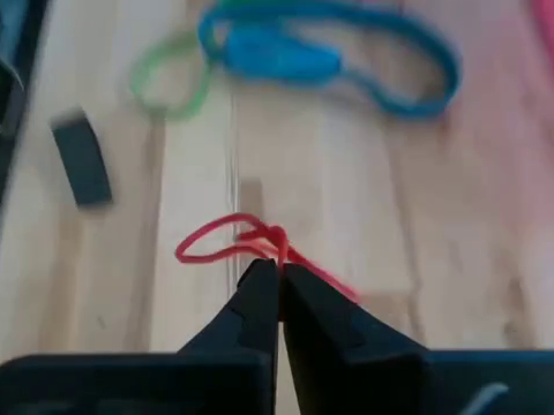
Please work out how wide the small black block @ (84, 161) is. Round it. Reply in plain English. The small black block @ (84, 161) is approximately 2 cm in width.
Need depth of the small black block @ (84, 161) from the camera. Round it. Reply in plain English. The camera sees the small black block @ (84, 161) at a depth of 20 cm.
